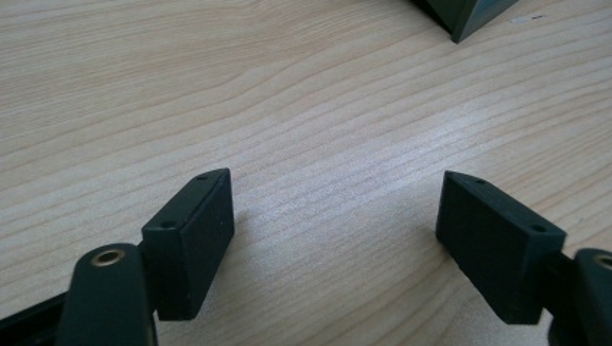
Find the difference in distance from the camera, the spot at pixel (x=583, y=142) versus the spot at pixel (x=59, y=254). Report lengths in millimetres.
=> Around 24 mm deeper.
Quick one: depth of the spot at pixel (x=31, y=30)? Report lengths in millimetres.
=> The depth is 156 mm.
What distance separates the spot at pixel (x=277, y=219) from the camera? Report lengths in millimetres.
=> Depth: 112 mm.
